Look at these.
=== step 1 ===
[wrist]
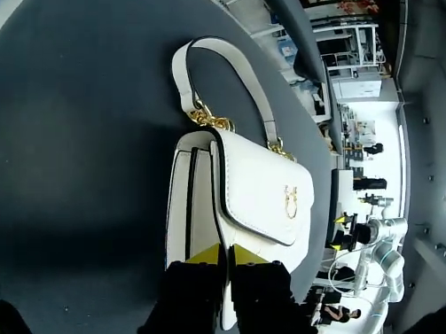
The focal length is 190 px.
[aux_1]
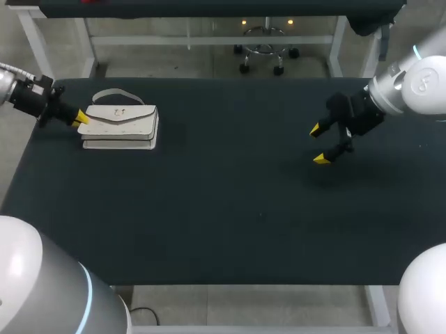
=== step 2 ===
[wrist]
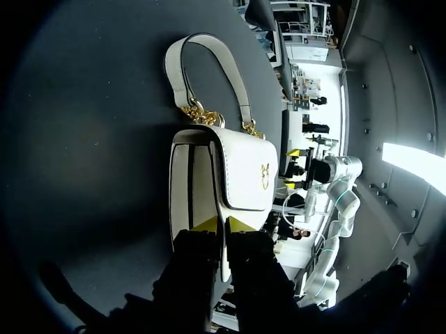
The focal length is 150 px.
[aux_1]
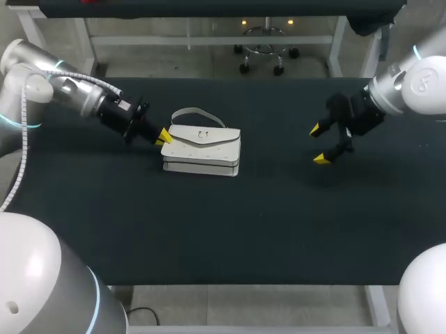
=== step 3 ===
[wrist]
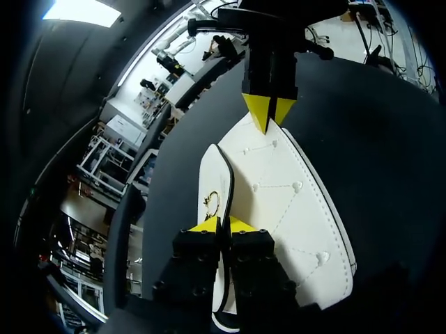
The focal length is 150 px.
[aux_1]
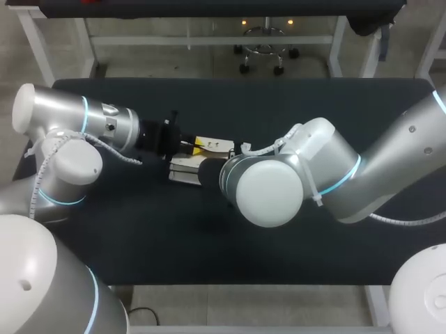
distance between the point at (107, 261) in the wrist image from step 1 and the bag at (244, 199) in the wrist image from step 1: 9.8 cm
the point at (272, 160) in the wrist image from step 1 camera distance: 15.3 cm
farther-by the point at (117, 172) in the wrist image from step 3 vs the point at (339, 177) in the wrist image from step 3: 311.1 cm
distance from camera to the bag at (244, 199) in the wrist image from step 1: 11.6 cm
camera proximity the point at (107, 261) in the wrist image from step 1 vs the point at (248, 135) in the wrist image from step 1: the point at (107, 261) in the wrist image from step 1
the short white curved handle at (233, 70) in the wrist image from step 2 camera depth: 17.3 cm
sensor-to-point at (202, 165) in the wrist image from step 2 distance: 11.7 cm
